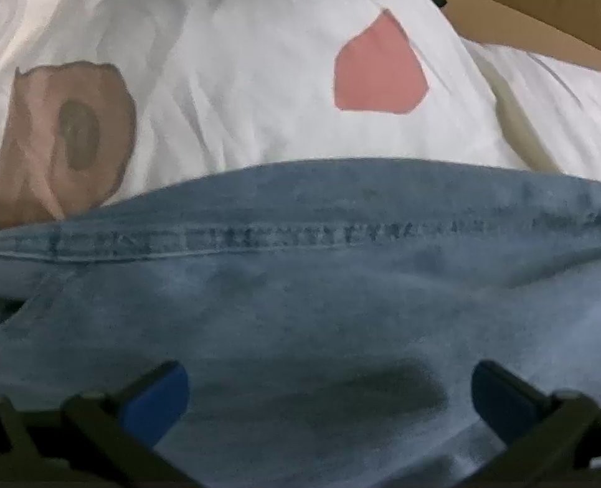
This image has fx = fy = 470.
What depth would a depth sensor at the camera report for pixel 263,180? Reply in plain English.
Around 195 millimetres.

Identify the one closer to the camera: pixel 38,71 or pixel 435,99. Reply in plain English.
Pixel 38,71.

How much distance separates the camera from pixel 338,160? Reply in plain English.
It's roughly 203 millimetres from the lens.

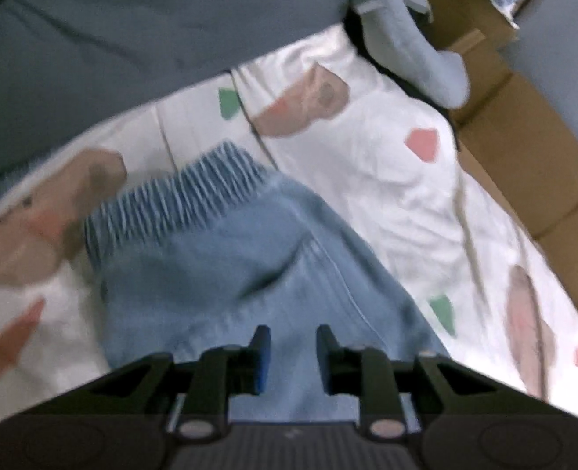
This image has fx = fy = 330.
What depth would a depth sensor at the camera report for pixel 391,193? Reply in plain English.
Around 383 millimetres.

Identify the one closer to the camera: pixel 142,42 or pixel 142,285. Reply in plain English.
Pixel 142,285.

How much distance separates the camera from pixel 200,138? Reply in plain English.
It's roughly 337 millimetres from the lens.

